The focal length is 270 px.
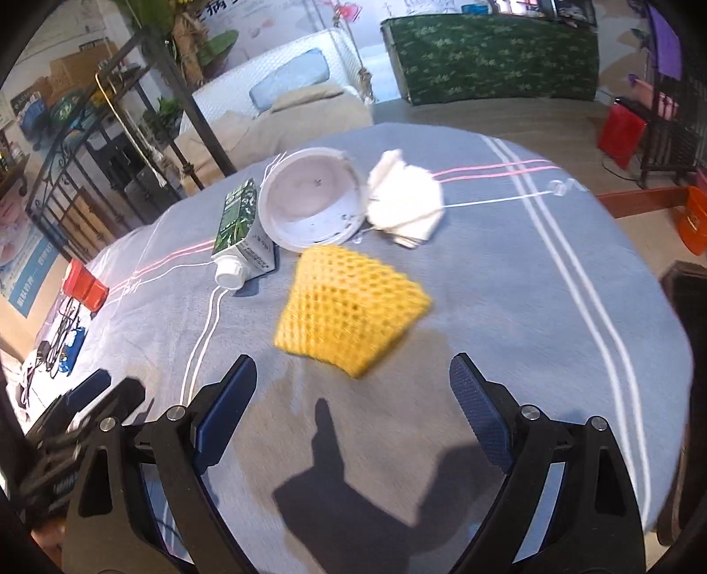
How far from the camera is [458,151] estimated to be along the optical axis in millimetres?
266

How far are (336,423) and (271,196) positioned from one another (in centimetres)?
16.9

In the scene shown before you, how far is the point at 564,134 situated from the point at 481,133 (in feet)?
1.804

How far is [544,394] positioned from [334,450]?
0.121 meters

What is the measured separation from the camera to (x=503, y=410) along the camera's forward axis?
0.225 ft

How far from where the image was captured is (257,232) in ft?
0.752

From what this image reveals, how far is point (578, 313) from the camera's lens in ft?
0.427

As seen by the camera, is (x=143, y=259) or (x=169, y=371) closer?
(x=169, y=371)

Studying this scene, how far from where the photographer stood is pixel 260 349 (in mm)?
198

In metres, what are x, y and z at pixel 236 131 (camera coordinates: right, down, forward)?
(-0.660, -0.863, 1.232)

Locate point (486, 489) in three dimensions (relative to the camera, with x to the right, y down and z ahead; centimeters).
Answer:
(6.5, 10.0, 9.5)

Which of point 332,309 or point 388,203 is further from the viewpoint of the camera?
point 388,203

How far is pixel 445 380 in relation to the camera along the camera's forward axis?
5.60 inches

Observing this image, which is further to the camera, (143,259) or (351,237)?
(143,259)

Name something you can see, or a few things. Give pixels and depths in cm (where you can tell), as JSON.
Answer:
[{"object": "counter", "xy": [508, 283], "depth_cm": 16.6}, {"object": "yellow foam net", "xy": [349, 305]}]

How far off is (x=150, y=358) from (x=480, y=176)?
1.298ft

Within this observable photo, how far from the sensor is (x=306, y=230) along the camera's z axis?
24.3 centimetres

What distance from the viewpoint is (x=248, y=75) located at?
1.201 meters
